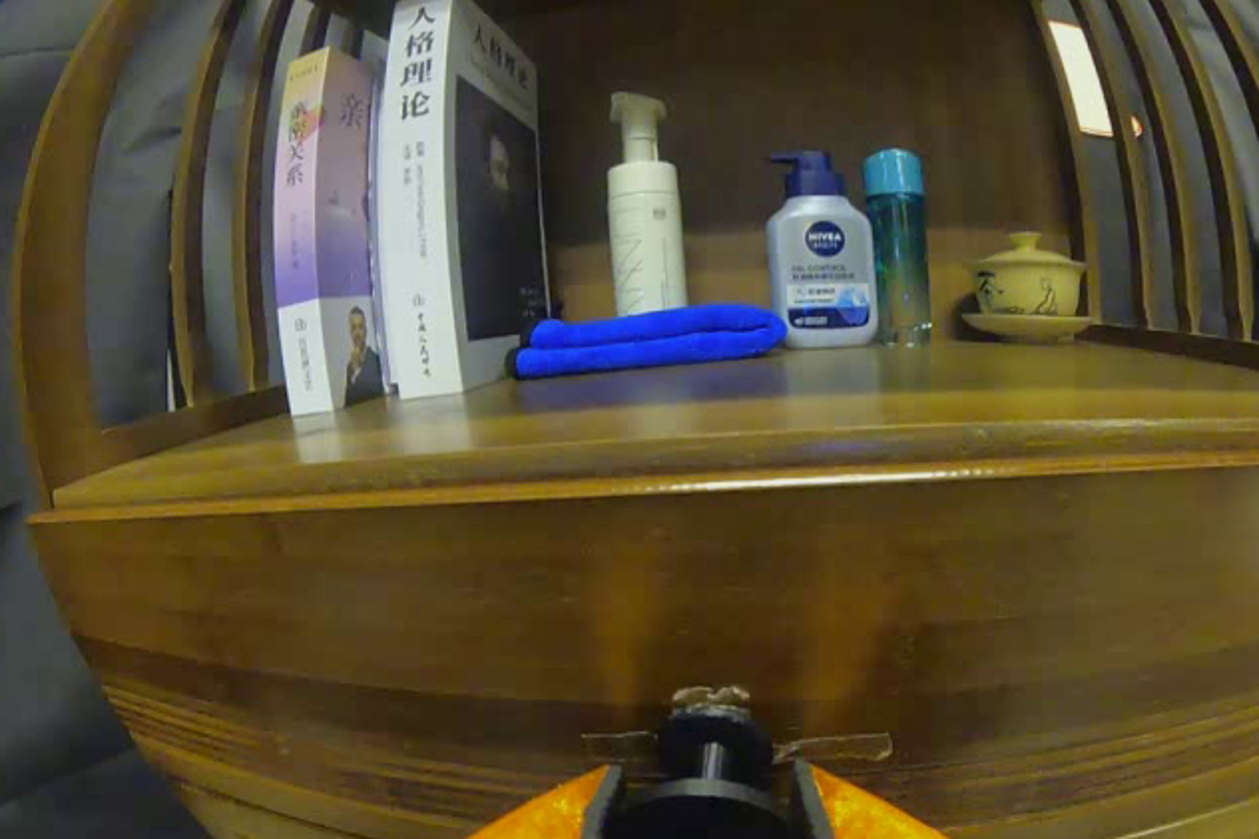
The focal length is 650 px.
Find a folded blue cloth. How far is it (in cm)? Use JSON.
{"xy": [648, 339], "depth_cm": 31.0}
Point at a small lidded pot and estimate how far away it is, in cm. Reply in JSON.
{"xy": [1026, 285], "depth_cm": 35.0}
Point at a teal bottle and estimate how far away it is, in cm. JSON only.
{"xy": [897, 240], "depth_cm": 34.7}
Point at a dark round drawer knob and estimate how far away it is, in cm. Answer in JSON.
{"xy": [708, 808], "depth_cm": 11.6}
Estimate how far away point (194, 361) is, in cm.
23.2
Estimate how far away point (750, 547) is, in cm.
12.8
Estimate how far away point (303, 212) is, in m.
0.23
